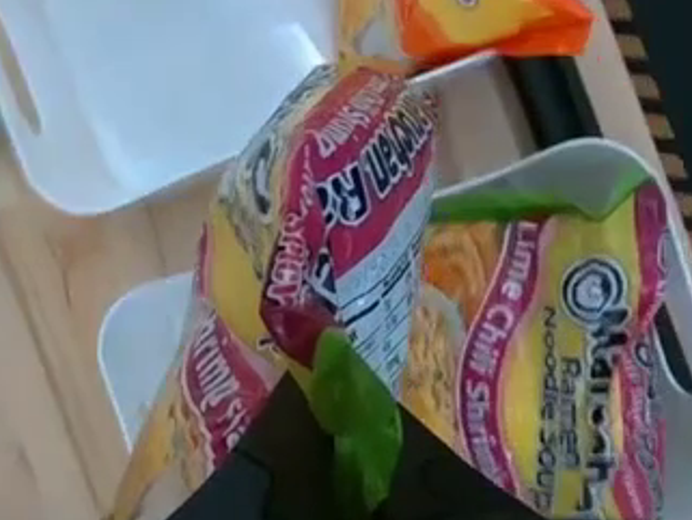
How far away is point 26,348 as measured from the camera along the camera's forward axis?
0.313 meters

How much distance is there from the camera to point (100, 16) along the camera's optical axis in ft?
0.997

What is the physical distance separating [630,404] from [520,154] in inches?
5.11

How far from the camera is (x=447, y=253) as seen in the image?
0.914 ft

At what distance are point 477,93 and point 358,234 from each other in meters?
0.229

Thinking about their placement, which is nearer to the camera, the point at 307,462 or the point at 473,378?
the point at 307,462

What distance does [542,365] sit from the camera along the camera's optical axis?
24.5 cm

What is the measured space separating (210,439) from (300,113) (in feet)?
0.186

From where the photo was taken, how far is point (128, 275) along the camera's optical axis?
1.033ft

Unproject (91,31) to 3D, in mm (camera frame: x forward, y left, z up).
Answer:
(304, 116, 104)

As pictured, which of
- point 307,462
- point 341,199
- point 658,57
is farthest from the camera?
point 658,57

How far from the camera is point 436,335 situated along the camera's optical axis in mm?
277

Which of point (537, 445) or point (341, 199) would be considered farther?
point (537, 445)

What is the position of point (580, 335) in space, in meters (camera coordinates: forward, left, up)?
(0.231, -0.073, -0.024)

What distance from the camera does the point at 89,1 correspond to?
0.303 meters

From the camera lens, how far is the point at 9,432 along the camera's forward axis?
314mm

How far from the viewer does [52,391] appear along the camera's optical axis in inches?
12.40

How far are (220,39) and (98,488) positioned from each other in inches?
8.58

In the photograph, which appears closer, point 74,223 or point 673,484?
point 673,484

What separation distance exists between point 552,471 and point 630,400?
34 millimetres

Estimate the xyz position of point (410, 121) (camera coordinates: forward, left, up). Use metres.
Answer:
(0.123, -0.011, 0.024)

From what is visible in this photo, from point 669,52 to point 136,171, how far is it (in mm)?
1007

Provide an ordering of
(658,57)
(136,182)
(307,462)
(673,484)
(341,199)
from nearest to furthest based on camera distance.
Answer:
(307,462) → (341,199) → (673,484) → (136,182) → (658,57)
